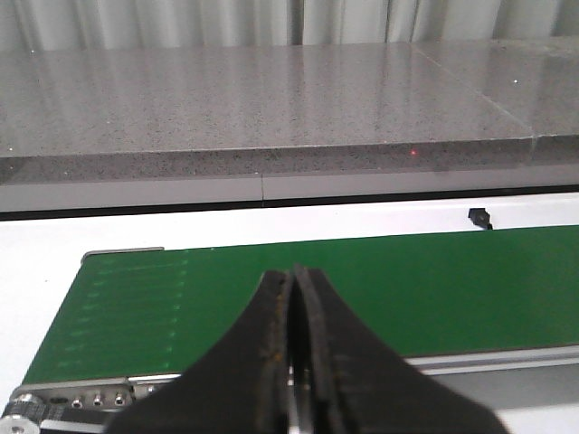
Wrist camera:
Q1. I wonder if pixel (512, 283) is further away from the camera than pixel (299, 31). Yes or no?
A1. No.

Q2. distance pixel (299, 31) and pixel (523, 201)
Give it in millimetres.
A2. 726

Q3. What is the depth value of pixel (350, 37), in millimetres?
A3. 1153

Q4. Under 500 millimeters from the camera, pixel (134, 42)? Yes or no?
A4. No.

